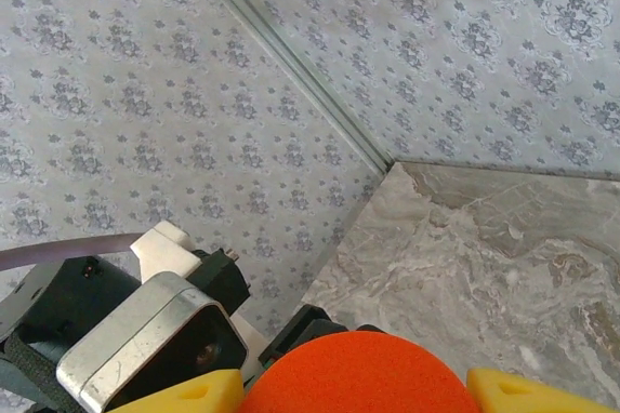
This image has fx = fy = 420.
[request] Determine how far the end effector tips are from the cap located at (357, 396). (Unit: cm) Tell me briefly.
[reply] Right now, the cap located at (357, 396) is 1.6 cm from the gripper tips.
